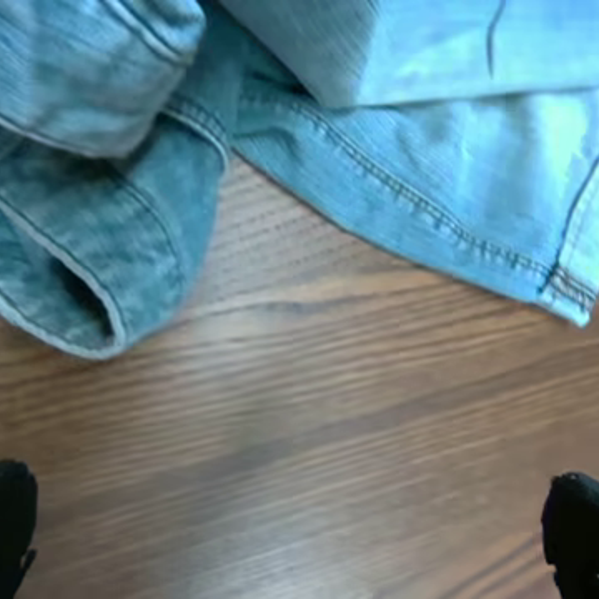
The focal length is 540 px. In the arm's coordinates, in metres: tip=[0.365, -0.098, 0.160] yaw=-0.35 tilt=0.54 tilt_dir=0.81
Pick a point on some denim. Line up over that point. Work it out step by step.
Denim: pixel (453, 127)
Where the gripper would land: (210, 382)
Offset right in the image ~ 0.125 m
Offset up in the image ~ 0.133 m
Image right, in the arm's axes = (cos(yaw), sin(yaw)) = (cos(-0.35), sin(-0.35)) = (0.939, -0.343)
Image up, in the arm's axes = (-sin(yaw), cos(yaw)) = (0.343, 0.939)
Move = offset right * image right + offset up * image up = 0.125 * (0.939, -0.343) + 0.133 * (0.343, 0.939) = (0.163, 0.082) m
Target = tip + move = (0.365, -0.098) + (0.163, 0.082) = (0.528, -0.016) m
Distance to move = sqrt(0.163**2 + 0.082**2) = 0.182 m
Lined up to begin with (within 0.02 m)? 0.182 >= 0.02, so no
